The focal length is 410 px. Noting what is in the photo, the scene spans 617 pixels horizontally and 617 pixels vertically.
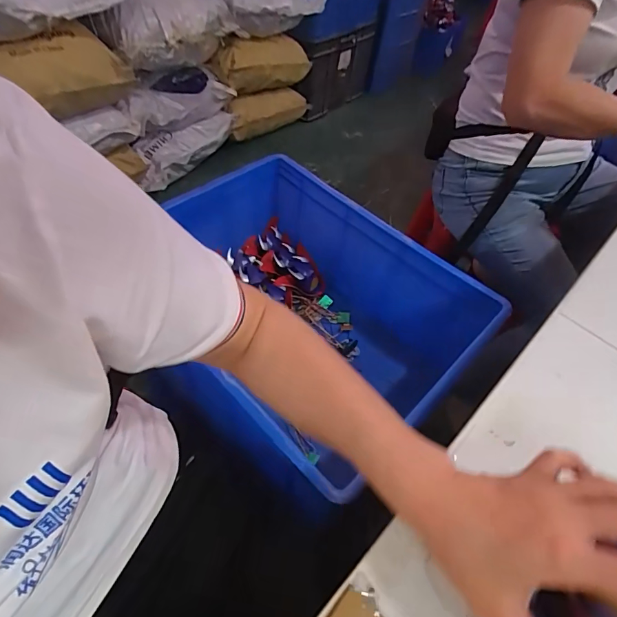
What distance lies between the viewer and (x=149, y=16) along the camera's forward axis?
1259mm

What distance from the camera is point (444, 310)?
0.71m

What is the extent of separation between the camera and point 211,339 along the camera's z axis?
282mm

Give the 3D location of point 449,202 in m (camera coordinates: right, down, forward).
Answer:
(0.296, -0.222, 0.868)

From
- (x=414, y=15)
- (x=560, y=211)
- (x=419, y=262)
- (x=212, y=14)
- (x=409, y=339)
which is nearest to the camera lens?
(x=419, y=262)

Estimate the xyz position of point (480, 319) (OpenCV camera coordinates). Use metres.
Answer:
(0.274, 0.017, 0.660)

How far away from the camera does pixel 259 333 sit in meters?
0.33

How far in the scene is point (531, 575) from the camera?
0.23 meters

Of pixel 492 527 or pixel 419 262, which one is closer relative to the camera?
pixel 492 527

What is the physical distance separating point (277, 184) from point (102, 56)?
79.2cm

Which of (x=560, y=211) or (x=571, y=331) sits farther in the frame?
(x=560, y=211)

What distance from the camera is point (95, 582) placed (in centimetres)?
30.8

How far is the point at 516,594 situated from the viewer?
0.23 metres

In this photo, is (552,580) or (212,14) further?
(212,14)

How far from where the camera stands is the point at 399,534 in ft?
0.98

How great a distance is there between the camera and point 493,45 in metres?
0.72

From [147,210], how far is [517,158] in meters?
0.75

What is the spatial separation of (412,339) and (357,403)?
1.609 feet

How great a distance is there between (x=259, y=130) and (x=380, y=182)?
1.914 feet

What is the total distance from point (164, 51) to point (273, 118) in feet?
1.96

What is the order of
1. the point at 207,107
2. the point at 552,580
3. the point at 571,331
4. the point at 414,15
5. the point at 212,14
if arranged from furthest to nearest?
the point at 414,15 → the point at 207,107 → the point at 212,14 → the point at 571,331 → the point at 552,580

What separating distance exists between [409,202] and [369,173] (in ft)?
0.72

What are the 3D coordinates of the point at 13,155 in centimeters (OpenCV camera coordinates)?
(-11.0, -5.7, 15.4)
